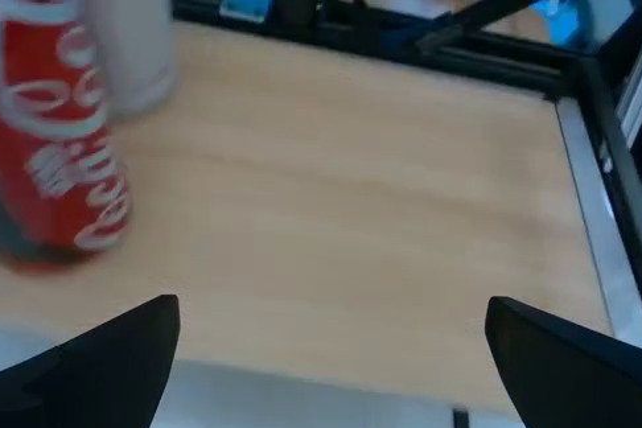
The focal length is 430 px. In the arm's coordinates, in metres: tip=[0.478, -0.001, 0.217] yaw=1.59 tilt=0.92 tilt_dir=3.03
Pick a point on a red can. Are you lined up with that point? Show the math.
Red can: pixel (50, 157)
Where the gripper would land if lowered vertically: (275, 384)
Offset right in the image ≈ -0.074 m
Offset up in the image ≈ 0.041 m
Image right, in the arm's axes = (cos(yaw), sin(yaw)) = (cos(1.59), sin(1.59)) = (-0.019, 1.000)
Image up, in the arm's axes = (-sin(yaw), cos(yaw)) = (-1.000, -0.019)
Move = offset right × image right + offset up × image up = -0.074 × (-0.019, 1.000) + 0.041 × (-1.000, -0.019) = (-0.040, -0.075) m
Target = tip + move = (0.478, -0.001) + (-0.040, -0.075) = (0.438, -0.076) m
Distance to move = √((-0.040)² + (-0.075)²) = 0.085 m
Lined up (within 0.02 m)? 0.085 ≥ 0.02, so no
